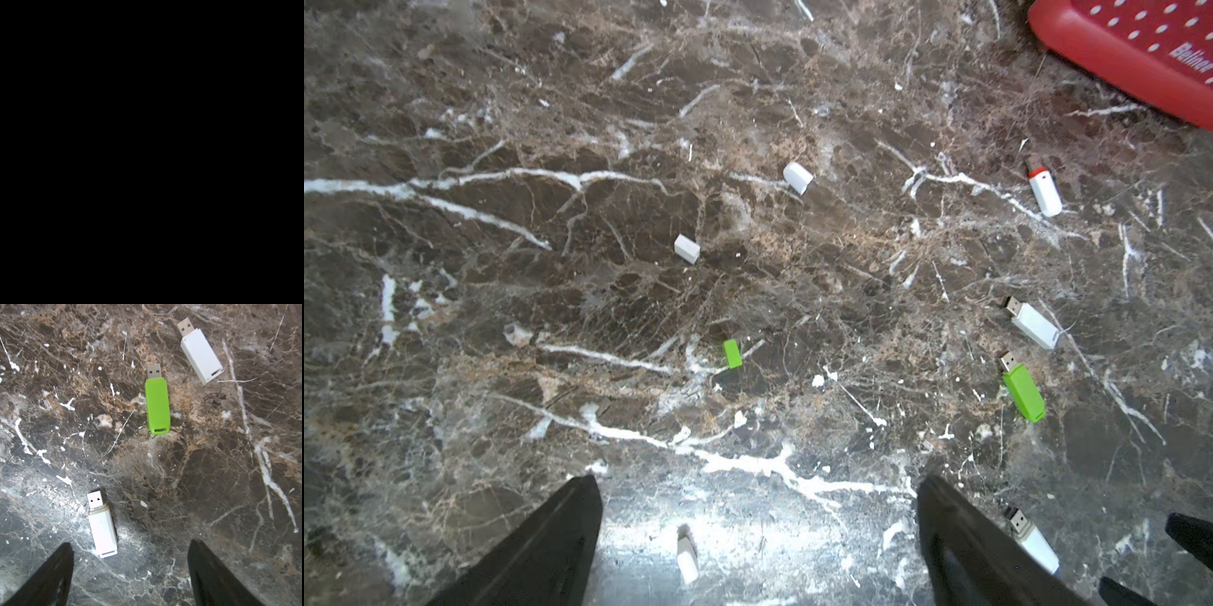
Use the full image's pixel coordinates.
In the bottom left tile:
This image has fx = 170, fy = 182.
In the gripper's own frame, what is the left/right and up/down move toward the white drive at pixel 199,352? (Unit: centimetres) Digits only. Positive means right and up. (6, 10)
In the gripper's own frame, what is the left/right and up/down move toward the green drive at pixel 156,405? (Unit: centimetres) Digits only. Use signs: + is right and up. (2, 6)
Could you estimate how far the green drive at pixel 156,405 is from the camera? (Unit: centimetres) Digits only. 14
